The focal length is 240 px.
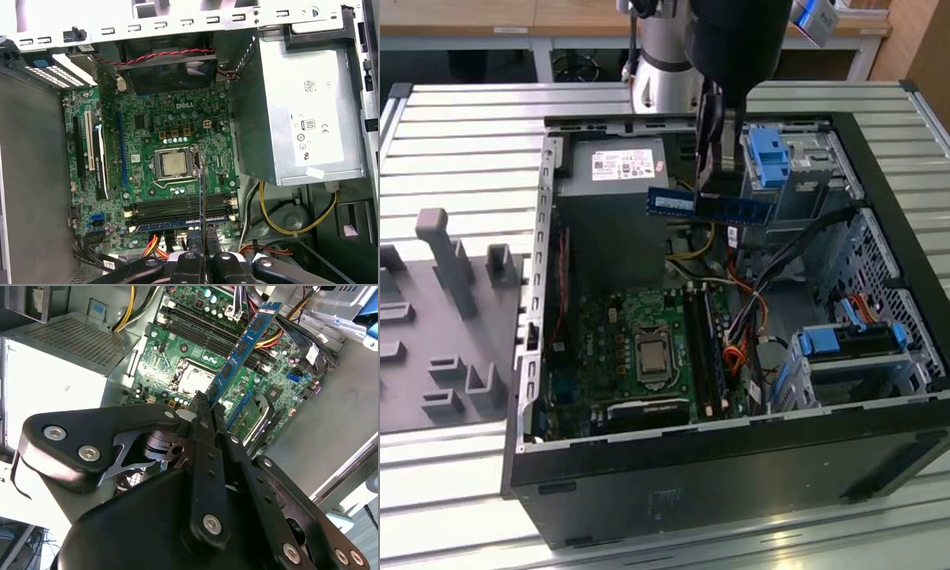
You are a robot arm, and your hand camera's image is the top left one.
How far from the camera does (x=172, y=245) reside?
1.041ft

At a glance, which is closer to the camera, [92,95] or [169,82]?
[169,82]

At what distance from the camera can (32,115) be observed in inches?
11.11

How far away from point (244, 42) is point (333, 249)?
0.876 feet

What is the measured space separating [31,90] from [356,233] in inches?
14.98

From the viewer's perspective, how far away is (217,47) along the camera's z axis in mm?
236

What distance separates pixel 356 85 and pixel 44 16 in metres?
0.427

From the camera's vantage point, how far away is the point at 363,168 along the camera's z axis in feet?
0.669

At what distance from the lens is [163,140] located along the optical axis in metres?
0.344

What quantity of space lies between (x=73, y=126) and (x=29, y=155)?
85 millimetres

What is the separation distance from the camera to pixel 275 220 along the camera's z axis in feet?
1.152

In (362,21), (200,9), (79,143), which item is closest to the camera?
(362,21)

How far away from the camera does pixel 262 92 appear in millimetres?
215

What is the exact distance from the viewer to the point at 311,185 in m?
0.336

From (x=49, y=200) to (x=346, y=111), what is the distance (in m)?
0.344

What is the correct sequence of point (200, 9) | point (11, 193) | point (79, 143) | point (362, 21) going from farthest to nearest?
point (200, 9) > point (79, 143) > point (11, 193) > point (362, 21)

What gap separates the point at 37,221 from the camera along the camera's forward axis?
0.268m

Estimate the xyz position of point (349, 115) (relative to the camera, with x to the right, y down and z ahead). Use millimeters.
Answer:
(144, -26, 206)

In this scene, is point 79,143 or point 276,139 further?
point 79,143

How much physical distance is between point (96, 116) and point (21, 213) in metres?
0.155

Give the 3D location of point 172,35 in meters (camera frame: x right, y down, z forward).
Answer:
(-0.013, -0.091, 0.196)

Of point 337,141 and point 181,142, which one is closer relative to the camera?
point 337,141

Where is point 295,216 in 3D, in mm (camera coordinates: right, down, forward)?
(162, 109, 351)
